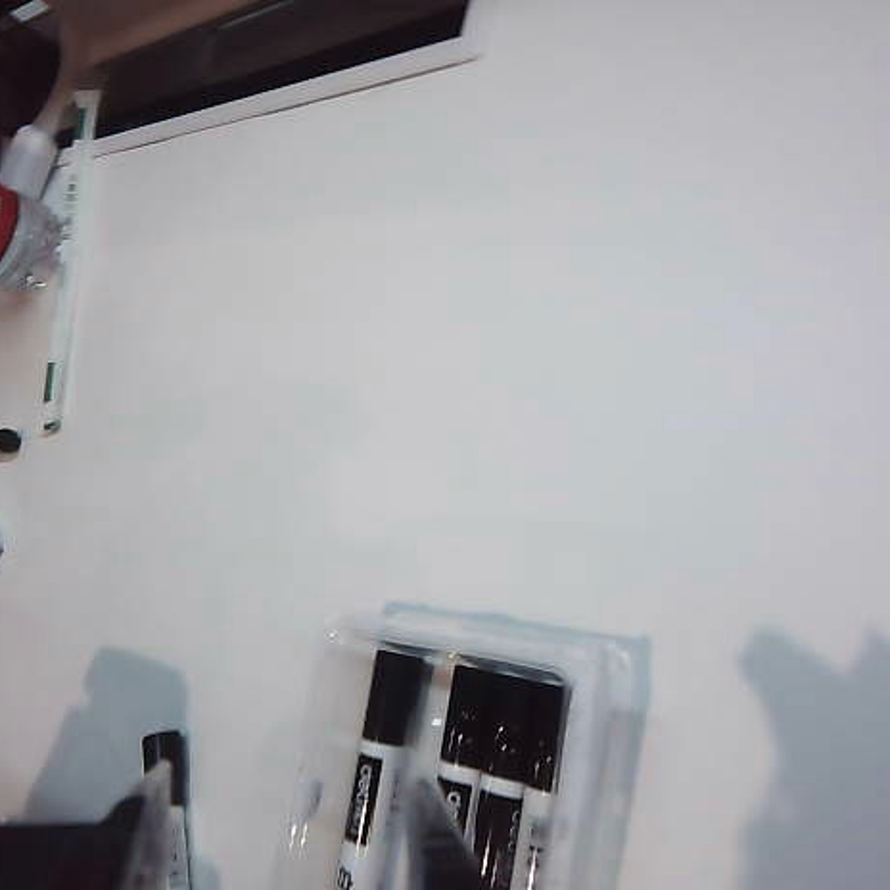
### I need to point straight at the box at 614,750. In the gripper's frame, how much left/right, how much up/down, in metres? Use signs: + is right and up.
0.081, -0.132

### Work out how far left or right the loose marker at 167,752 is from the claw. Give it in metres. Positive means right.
-0.079

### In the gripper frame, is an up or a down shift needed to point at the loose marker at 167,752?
down

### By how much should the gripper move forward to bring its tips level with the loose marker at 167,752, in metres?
0.188

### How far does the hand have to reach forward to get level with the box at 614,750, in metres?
0.118

